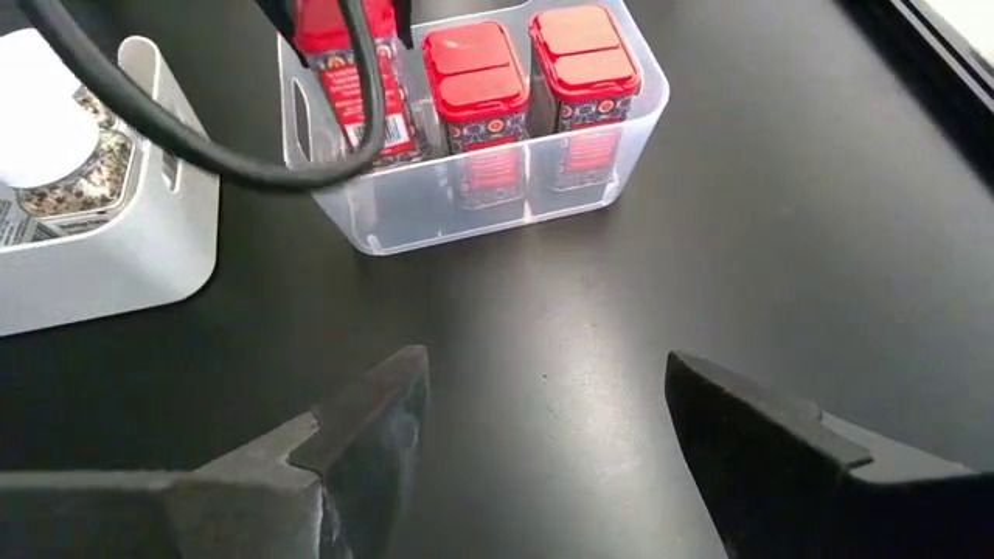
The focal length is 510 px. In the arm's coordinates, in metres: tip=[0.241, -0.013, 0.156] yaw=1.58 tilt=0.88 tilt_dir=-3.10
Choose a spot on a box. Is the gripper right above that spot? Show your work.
Box: at (364, 204)
Going straight down, the gripper lands at: (536, 480)
Gap right in the image ≈ -0.082 m
Gap up in the image ≈ 0.117 m
Image right, in the arm's axes = (cos(yaw), sin(yaw)) = (cos(1.58), sin(1.58)) = (-0.009, 1.000)
Image up, in the arm's axes = (-sin(yaw), cos(yaw)) = (-1.000, -0.009)
Move = gap right × image right + gap up × image up = -0.082 × (-0.009, 1.000) + 0.117 × (-1.000, -0.009) = (-0.116, -0.083) m
Goal = tip + move = (0.241, -0.013) + (-0.116, -0.083) = (0.125, -0.096) m
Distance to move = √((-0.116)² + (-0.083)²) = 0.143 m
Lined up (within 0.02 m)? 0.143 ≥ 0.02, so no
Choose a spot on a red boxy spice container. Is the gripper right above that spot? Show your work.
Red boxy spice container: at (477, 84)
Going straight down, the gripper lands at: (536, 480)
Gap right in the image ≈ -0.026 m
Gap up in the image ≈ 0.170 m
Image right, in the arm's axes = (cos(yaw), sin(yaw)) = (cos(1.58), sin(1.58)) = (-0.009, 1.000)
Image up, in the arm's axes = (-sin(yaw), cos(yaw)) = (-1.000, -0.009)
Move = gap right × image right + gap up × image up = -0.026 × (-0.009, 1.000) + 0.170 × (-1.000, -0.009) = (-0.170, -0.028) m
Goal = tip + move = (0.241, -0.013) + (-0.170, -0.028) = (0.071, -0.041) m
Distance to move = √((-0.170)² + (-0.028)²) = 0.172 m
Lined up (within 0.02 m)? 0.172 ≥ 0.02, so no
